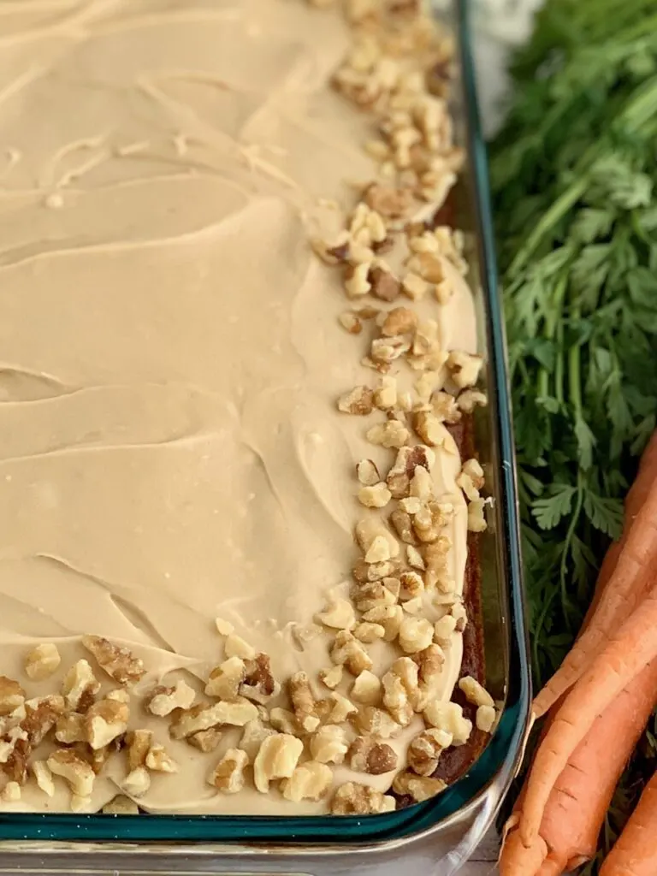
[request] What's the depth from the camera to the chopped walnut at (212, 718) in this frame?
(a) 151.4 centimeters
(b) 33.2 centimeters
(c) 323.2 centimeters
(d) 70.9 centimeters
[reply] (b)
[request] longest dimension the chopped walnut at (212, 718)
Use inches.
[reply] 0.8 inches
